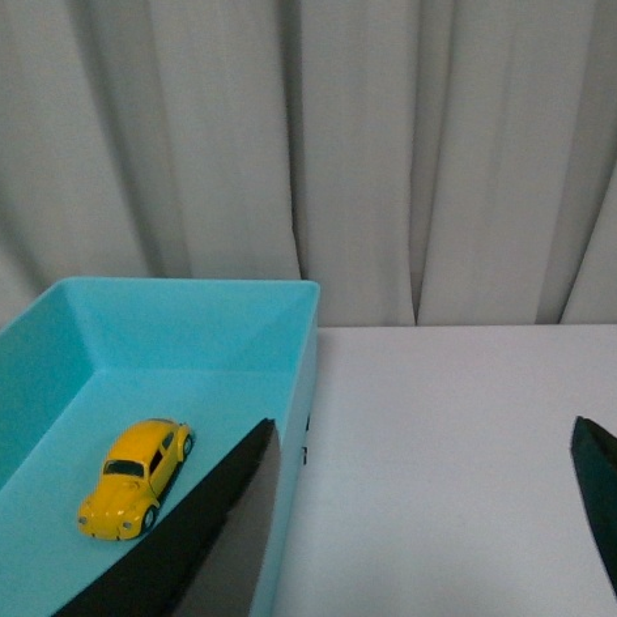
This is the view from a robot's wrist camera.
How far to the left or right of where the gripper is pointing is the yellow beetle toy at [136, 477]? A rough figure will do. left 17 cm
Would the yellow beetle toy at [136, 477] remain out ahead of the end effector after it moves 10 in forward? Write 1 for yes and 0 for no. 0
